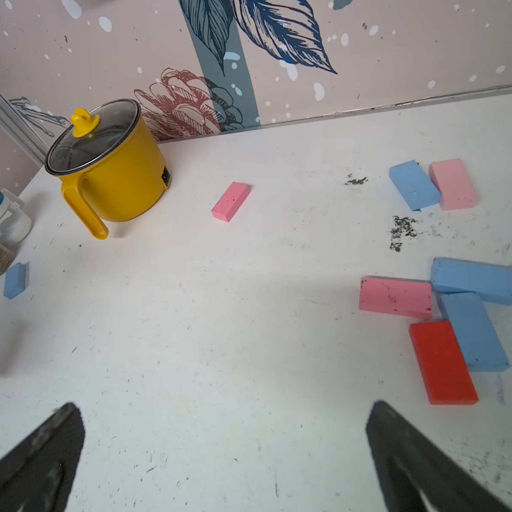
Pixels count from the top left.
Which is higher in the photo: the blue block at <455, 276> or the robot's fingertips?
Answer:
the blue block at <455, 276>
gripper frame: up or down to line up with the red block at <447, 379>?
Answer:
down
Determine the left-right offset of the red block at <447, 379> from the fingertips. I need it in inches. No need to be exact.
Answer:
7 in to the right
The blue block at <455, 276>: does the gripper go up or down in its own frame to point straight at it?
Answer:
down
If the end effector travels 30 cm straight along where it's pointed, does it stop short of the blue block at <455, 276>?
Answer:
no
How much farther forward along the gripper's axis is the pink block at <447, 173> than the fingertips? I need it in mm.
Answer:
around 271 mm
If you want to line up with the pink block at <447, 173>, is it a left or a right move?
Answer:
right
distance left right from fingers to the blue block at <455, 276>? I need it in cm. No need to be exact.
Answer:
21 cm to the right
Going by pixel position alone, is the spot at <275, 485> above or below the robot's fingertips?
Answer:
below
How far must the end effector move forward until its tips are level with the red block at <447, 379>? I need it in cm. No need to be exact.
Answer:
around 10 cm
